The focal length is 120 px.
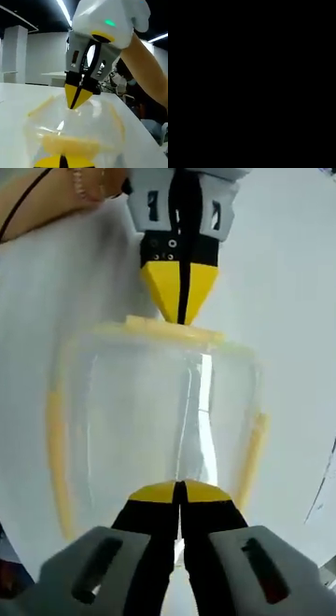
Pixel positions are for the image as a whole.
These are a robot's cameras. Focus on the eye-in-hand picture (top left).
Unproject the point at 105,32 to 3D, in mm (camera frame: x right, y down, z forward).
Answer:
(23, -52, 107)

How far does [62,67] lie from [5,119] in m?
4.833

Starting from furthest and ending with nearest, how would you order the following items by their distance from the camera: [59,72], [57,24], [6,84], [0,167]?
[57,24], [59,72], [6,84], [0,167]

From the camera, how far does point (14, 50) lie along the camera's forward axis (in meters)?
3.652

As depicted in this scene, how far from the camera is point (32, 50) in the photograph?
4.867 metres

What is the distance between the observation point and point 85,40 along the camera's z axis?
6.46 inches

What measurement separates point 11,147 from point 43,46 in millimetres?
5354

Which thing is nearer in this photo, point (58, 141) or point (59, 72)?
point (58, 141)

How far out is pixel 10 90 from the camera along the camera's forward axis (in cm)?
61.7

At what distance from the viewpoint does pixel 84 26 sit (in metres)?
0.111

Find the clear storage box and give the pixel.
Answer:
(73, 130)

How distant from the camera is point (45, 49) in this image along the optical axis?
489.1 cm

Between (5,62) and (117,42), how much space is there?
4746mm

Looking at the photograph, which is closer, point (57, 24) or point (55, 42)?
point (57, 24)

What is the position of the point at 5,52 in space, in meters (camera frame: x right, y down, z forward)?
(-2.937, -1.378, 3.641)

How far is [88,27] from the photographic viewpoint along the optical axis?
10.8 centimetres

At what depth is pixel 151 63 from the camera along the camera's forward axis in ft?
0.790

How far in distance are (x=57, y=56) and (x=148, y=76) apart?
499.9 centimetres
